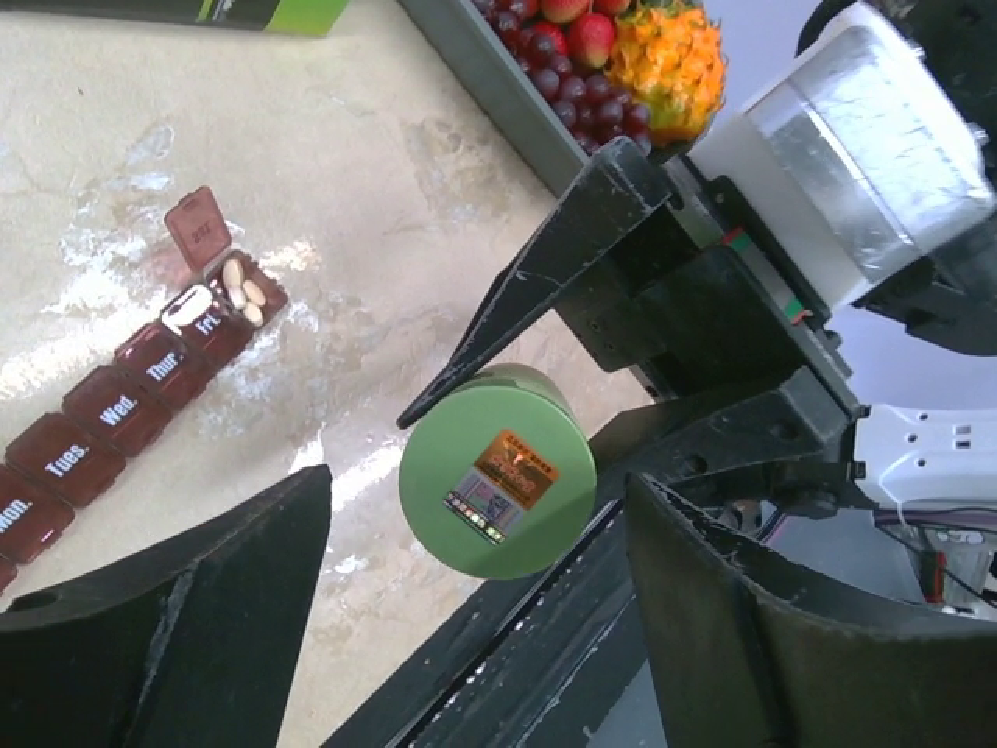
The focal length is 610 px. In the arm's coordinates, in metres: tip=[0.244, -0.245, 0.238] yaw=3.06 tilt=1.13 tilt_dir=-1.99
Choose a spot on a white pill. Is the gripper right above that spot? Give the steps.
White pill: pixel (251, 289)
Spot straight below the gripper: (419, 480)
Gap right in the picture ≈ -0.009 m
Gap up in the picture ≈ 0.103 m
Picture right, in the arm's axes = (cos(yaw), sin(yaw)) = (cos(3.06), sin(3.06)) = (-0.997, 0.082)
Picture up, in the arm's axes = (-sin(yaw), cos(yaw)) = (-0.082, -0.997)
Move = gap right × picture right + gap up × picture up = -0.009 × (-0.997, 0.082) + 0.103 × (-0.082, -0.997) = (0.001, -0.103) m
Target = tip + move = (0.244, -0.245) + (0.001, -0.103) = (0.245, -0.348) m
Length of the move = √(0.001² + (-0.103)²) = 0.103 m
Lined up (within 0.02 m)? 0.103 ≥ 0.02, so no
